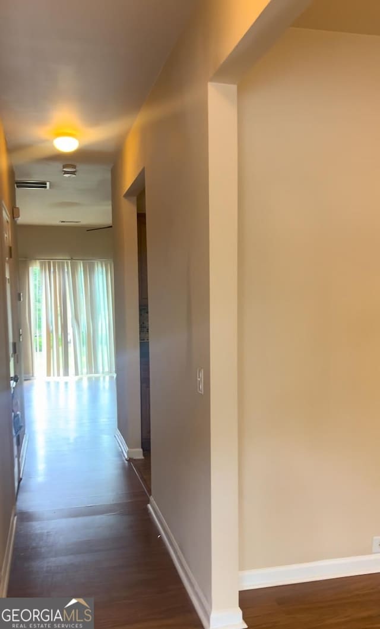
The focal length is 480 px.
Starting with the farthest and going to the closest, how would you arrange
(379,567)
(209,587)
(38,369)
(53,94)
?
(38,369), (53,94), (379,567), (209,587)

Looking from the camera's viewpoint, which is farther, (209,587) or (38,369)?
(38,369)

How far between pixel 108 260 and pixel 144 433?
4.94 metres

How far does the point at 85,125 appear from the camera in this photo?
11.3ft

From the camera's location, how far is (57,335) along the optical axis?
28.0 ft

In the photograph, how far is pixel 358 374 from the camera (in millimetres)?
2395

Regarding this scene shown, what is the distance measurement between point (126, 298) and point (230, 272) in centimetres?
248

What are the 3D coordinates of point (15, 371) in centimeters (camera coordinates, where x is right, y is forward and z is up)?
(-140, 385, -46)

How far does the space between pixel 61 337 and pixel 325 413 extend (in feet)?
22.6

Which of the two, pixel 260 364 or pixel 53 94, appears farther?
pixel 53 94

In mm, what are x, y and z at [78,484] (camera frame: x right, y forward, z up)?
(-864, 3721, -1316)

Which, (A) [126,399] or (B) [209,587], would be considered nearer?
(B) [209,587]

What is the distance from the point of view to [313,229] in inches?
90.4

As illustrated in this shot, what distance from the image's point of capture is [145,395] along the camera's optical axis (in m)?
4.39

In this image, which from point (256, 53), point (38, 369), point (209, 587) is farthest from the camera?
point (38, 369)

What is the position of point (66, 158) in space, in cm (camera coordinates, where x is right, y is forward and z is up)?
(-106, 413, 134)

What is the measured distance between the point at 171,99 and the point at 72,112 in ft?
3.28

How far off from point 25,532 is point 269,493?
161cm

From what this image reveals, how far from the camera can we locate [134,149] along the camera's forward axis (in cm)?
346

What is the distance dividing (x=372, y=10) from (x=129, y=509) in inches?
123

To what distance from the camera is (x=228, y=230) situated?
1.94 metres

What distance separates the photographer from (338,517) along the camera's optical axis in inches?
93.8

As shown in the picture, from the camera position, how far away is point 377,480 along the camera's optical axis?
243 centimetres
